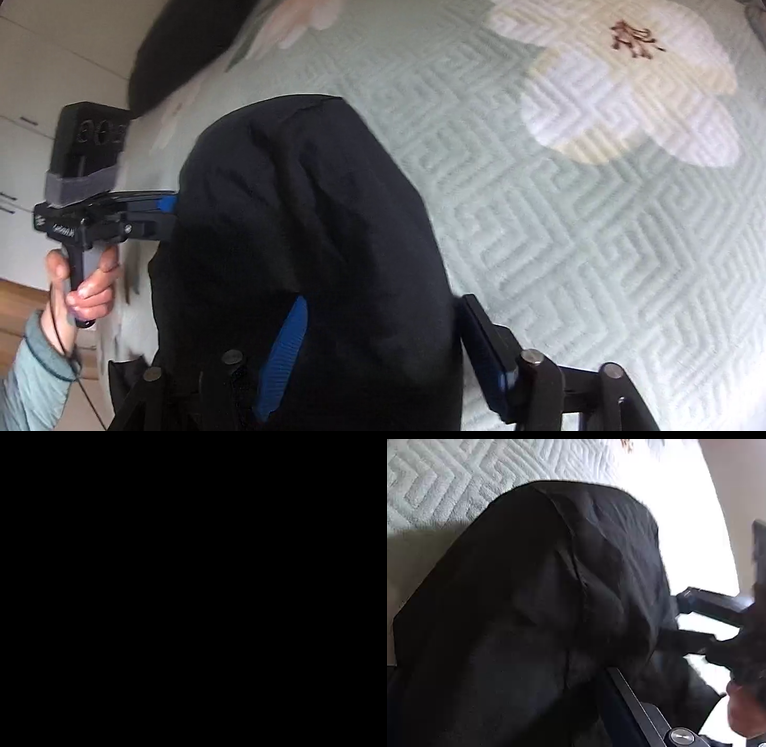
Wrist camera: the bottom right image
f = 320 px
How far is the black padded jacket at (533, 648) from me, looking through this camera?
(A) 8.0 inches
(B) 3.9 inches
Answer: (B) 3.9 inches
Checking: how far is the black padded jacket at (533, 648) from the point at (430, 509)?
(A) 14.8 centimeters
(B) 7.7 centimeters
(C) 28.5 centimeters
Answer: (B) 7.7 centimeters
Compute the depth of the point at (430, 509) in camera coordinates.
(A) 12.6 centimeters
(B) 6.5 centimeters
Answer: (A) 12.6 centimeters
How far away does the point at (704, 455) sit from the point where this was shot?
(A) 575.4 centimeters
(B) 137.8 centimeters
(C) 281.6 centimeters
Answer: (B) 137.8 centimeters
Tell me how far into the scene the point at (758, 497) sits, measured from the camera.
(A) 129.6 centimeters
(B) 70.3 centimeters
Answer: (A) 129.6 centimeters
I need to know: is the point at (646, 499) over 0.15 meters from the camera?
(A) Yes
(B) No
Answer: (A) Yes
